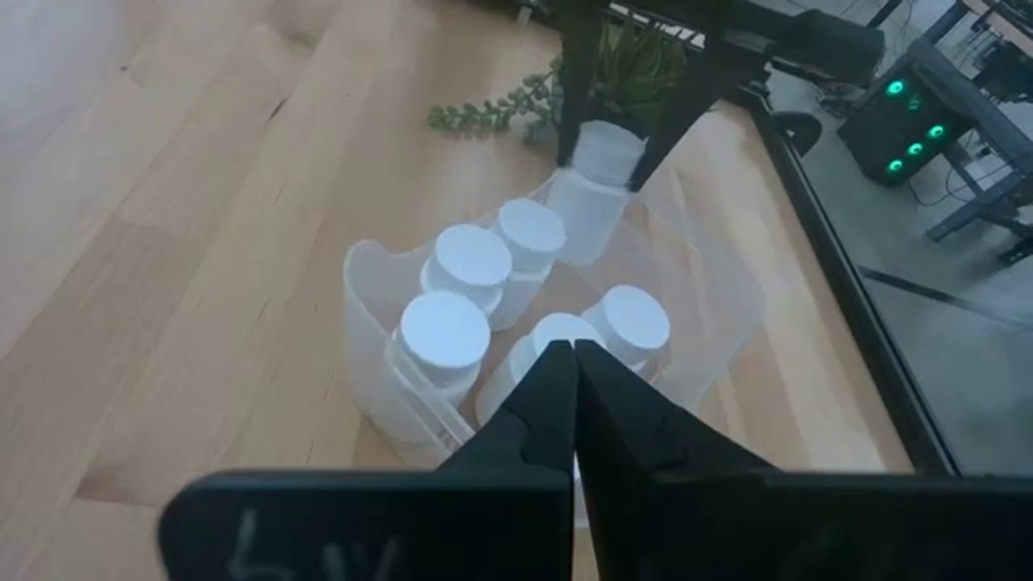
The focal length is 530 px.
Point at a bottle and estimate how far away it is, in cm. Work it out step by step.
Position in the image: (468, 267)
Endpoints: (433, 251), (505, 280)
Span in pixels = √((505 - 433)² + (280 - 251)²) = 78 px
Actual span ≈ 3.4 cm
Distance from the camera = focal length × actual span / span in pixels = 530 × 3.4 / 78 = 23.1 cm
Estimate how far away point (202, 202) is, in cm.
28.5
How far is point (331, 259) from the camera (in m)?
0.295
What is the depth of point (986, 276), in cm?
294.4
